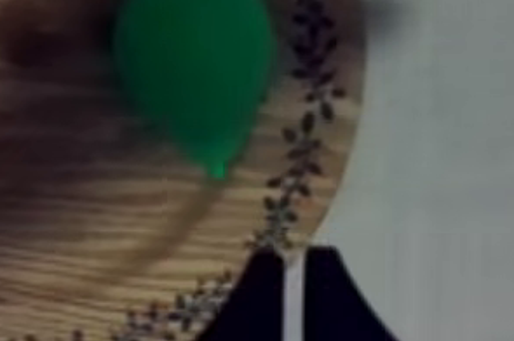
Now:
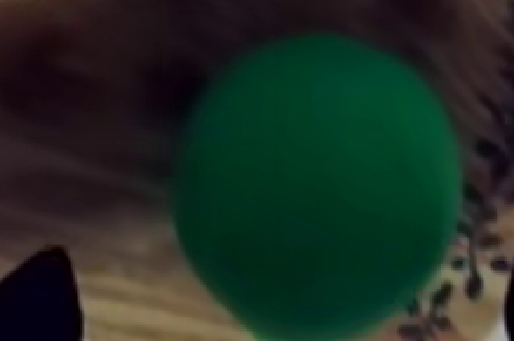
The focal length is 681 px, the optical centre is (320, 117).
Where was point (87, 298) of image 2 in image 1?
[84, 179]
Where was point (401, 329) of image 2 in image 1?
[289, 154]
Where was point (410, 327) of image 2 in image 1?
[294, 151]
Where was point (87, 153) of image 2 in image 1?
[69, 81]
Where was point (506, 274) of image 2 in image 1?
[346, 98]
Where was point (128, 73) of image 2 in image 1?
[82, 26]
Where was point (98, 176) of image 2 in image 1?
[77, 94]
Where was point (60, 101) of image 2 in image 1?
[47, 52]
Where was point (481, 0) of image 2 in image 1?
out of view
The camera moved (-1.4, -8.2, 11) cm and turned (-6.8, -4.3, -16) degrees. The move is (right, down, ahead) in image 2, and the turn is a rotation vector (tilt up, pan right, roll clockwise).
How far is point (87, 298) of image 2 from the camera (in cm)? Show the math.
In image 1: (84, 179)
Lens distortion: too large to triangulate
Depth ~ 17.8 cm
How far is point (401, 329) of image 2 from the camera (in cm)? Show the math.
In image 1: (289, 154)
Lens distortion: too large to triangulate
Depth ~ 19.2 cm
